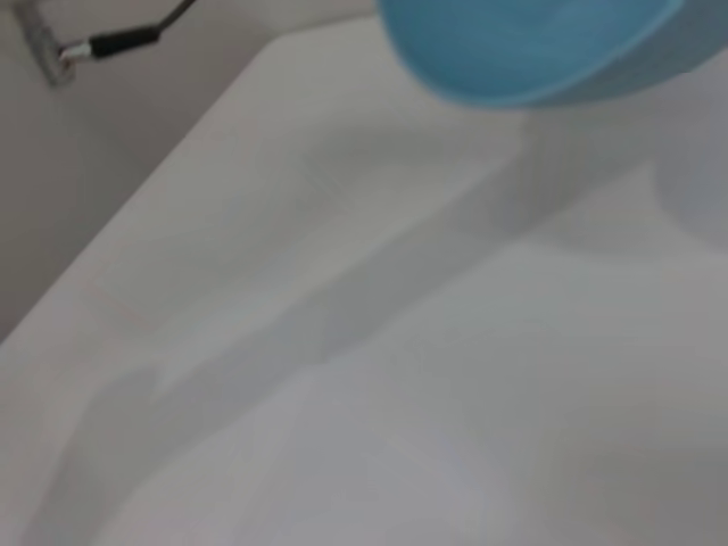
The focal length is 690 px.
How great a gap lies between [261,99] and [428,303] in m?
0.410

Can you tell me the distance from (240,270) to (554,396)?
27.7 centimetres

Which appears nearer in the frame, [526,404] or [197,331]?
[526,404]

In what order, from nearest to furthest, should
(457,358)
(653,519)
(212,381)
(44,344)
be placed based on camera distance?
(653,519) → (457,358) → (212,381) → (44,344)

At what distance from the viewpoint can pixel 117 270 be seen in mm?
628

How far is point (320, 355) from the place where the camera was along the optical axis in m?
0.374

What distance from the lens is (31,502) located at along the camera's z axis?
454 millimetres

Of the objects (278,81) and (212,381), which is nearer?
(212,381)

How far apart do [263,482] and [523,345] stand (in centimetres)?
14.4

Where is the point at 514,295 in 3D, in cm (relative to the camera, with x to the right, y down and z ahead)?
(6.6, 0.9, 31.7)

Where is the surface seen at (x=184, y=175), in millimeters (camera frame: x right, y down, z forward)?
(-183, -97, 676)

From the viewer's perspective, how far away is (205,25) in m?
0.833

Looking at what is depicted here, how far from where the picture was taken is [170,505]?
370mm

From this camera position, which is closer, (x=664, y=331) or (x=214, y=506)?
(x=664, y=331)

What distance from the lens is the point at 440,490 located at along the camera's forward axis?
0.901 feet

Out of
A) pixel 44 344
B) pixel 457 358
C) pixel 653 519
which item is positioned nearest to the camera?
pixel 653 519

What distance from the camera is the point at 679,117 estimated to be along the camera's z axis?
326 millimetres

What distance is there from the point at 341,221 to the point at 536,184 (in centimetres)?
13.9

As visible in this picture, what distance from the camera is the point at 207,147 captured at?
68.7 centimetres

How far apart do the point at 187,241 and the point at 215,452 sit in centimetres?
24.6

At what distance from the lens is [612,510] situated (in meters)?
0.231

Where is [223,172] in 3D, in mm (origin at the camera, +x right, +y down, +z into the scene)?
(-133, -92, 621)

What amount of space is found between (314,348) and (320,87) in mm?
311
